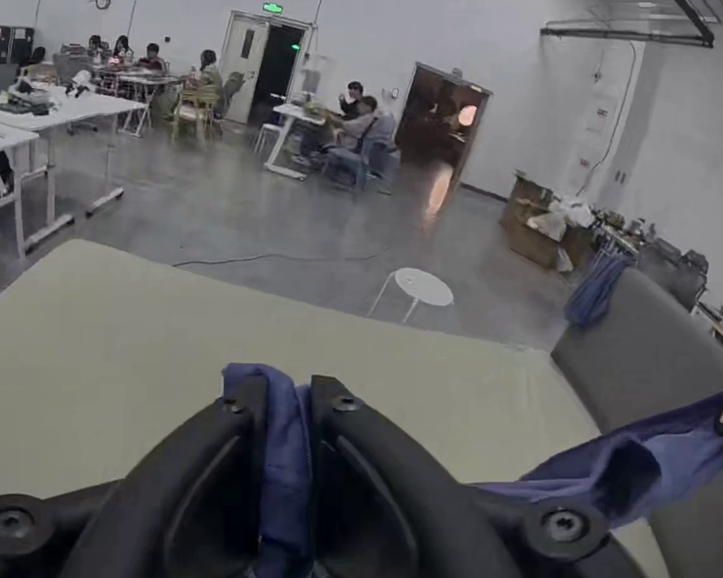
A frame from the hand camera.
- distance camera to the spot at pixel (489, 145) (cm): 682.8
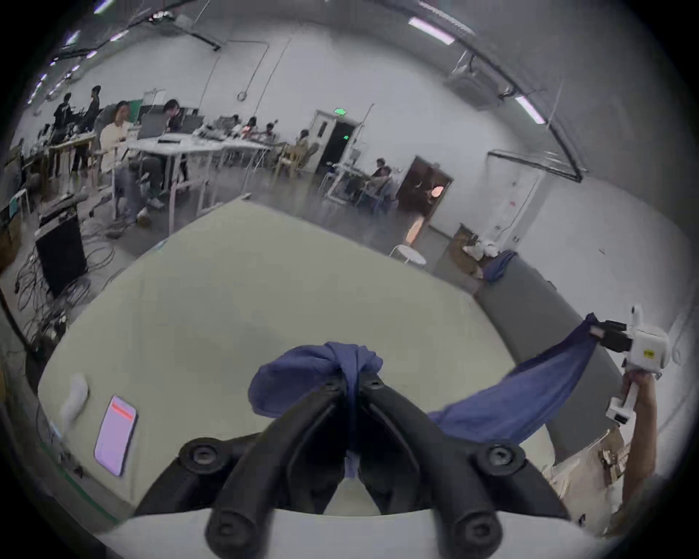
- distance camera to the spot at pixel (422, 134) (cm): 541.2
